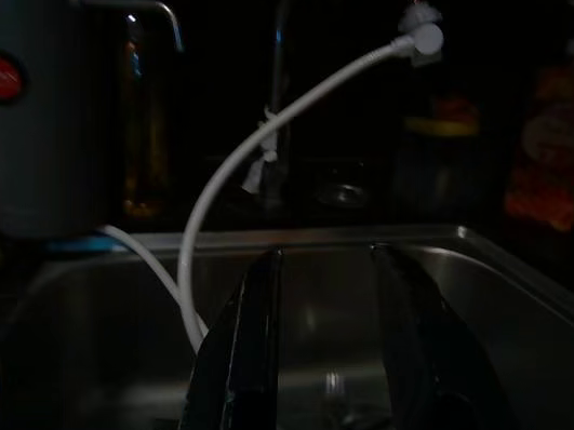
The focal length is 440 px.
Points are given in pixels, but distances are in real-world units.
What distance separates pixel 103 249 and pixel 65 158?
0.378 feet

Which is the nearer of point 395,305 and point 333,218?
point 395,305

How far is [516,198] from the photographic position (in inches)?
23.17

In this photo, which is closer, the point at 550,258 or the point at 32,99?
the point at 32,99

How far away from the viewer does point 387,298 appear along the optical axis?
3.65 inches

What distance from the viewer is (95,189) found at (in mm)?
473

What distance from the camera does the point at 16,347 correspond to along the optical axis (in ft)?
1.213

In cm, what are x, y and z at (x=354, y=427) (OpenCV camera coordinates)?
(8.3, 26.3, 54.5)

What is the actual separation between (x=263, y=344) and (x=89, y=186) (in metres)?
0.447

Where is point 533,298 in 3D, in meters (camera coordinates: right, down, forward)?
(0.269, 0.091, 0.470)

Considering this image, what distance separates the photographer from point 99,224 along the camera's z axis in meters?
0.494

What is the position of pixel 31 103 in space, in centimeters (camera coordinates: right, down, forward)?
(-23.7, -10.4, 39.9)

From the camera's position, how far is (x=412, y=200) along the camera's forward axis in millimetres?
635

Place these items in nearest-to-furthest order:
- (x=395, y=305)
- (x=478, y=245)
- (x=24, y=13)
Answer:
(x=395, y=305) → (x=24, y=13) → (x=478, y=245)

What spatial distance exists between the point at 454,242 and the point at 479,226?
0.158 ft

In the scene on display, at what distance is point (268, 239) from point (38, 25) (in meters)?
0.324

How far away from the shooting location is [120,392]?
52.8 cm

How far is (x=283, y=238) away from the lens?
0.548 meters

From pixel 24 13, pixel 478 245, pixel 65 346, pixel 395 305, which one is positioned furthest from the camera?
pixel 478 245

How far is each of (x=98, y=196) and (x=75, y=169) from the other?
1.80 inches

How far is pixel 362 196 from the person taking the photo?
2.056 feet

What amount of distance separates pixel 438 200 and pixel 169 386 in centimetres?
44.1

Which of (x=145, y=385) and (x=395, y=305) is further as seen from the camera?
(x=145, y=385)
